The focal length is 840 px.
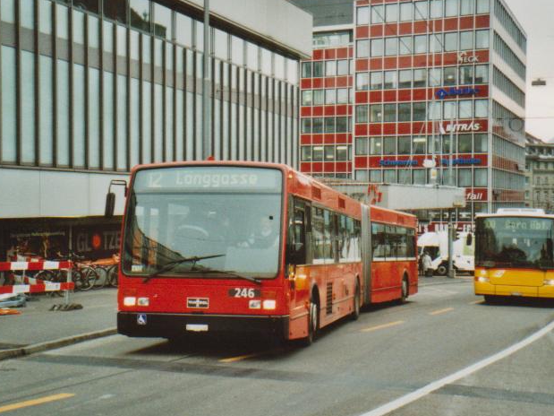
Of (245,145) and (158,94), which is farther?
(245,145)

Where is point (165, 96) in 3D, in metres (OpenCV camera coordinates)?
(-4.61, -4.60, 34.59)

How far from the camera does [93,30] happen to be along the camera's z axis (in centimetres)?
2987

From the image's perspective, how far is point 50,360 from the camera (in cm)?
1153

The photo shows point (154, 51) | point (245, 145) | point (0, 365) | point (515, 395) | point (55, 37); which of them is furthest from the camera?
point (245, 145)

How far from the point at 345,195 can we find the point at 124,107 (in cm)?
1619

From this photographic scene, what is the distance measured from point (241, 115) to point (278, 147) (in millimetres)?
4996

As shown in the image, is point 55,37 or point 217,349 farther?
point 55,37

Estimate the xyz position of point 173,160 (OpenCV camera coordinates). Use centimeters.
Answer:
(-440, -203, 3558)

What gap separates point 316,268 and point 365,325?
13.2 ft

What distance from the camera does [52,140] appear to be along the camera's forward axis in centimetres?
2777

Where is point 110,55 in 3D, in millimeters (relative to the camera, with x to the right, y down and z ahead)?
(-6158, -5646, 30933)

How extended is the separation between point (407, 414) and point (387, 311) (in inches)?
557

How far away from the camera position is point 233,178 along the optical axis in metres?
12.2

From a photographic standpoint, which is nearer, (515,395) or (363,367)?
(515,395)

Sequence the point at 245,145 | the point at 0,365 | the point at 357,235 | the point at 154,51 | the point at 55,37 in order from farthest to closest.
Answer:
1. the point at 245,145
2. the point at 154,51
3. the point at 55,37
4. the point at 357,235
5. the point at 0,365

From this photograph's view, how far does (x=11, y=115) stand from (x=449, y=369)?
18.6 meters

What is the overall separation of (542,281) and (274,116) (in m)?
22.9

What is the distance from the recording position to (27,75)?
1040 inches

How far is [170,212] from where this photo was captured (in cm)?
1208

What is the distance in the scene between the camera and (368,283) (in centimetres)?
2143

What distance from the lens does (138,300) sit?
1192 cm

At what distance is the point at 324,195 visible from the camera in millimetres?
15180
